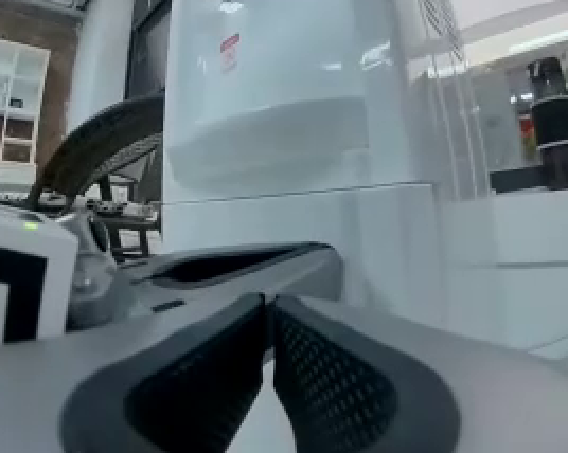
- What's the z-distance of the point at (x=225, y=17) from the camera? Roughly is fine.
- That's 31 cm.
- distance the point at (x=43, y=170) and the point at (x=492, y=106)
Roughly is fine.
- Estimated: 101 cm.
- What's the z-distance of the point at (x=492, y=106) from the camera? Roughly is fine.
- About 72 cm.
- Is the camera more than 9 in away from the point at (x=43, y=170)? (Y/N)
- Y.
